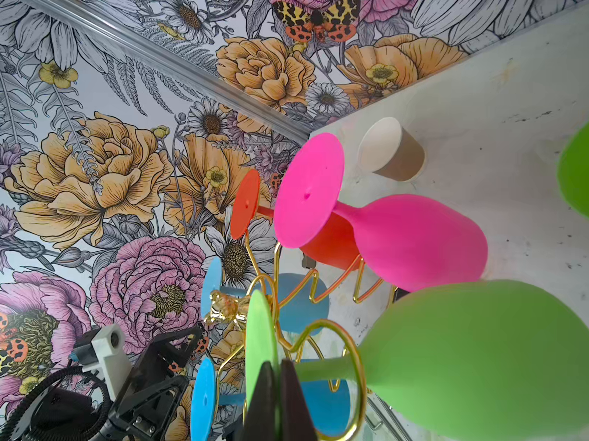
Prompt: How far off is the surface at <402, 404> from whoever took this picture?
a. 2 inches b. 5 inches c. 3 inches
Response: b. 5 inches

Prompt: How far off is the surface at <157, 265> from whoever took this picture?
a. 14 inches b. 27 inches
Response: b. 27 inches

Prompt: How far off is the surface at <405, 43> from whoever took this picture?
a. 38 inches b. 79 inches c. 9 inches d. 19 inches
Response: d. 19 inches

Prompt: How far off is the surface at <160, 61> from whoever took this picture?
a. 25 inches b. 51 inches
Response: a. 25 inches

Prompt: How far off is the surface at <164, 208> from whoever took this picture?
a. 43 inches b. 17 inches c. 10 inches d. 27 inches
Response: d. 27 inches

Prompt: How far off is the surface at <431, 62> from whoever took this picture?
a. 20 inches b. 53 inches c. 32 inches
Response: a. 20 inches

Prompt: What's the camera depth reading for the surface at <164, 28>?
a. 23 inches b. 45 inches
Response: a. 23 inches

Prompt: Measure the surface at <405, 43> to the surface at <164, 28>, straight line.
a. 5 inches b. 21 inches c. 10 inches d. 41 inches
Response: b. 21 inches

